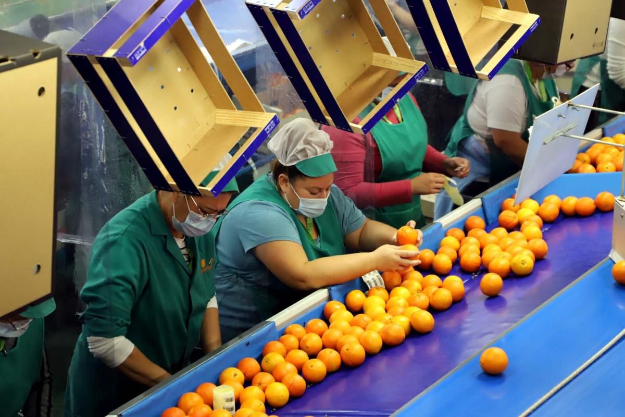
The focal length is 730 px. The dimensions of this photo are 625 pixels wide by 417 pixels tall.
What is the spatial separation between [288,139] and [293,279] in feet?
2.09

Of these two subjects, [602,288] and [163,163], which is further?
[602,288]

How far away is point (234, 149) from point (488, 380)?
2005 millimetres

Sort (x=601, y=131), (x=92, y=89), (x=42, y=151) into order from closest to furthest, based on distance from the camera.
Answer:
1. (x=42, y=151)
2. (x=92, y=89)
3. (x=601, y=131)

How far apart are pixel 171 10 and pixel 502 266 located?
196 centimetres

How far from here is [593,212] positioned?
3.86 metres

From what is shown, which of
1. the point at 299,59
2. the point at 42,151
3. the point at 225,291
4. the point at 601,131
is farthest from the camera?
the point at 601,131

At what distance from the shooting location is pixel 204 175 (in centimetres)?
219

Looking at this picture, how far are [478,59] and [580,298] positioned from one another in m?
1.02

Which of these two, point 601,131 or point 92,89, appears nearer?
point 92,89

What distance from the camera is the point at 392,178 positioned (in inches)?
178

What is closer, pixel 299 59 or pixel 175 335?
pixel 299 59

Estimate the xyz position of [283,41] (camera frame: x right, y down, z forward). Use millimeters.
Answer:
(-99, -561, 2465)

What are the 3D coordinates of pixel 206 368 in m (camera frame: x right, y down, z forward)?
(-0.39, 0.59, 2.69)

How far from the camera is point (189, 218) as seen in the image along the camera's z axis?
9.64 ft

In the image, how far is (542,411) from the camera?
2287mm

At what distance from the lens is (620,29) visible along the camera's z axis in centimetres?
591

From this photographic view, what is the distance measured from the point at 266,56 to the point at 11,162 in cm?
225

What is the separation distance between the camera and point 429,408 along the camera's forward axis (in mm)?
2332

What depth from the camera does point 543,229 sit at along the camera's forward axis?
3.79m

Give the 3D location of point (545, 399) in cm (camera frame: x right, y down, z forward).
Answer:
(74, 60, 232)

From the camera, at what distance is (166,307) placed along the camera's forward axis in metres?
3.15

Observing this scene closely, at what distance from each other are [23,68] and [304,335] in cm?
167
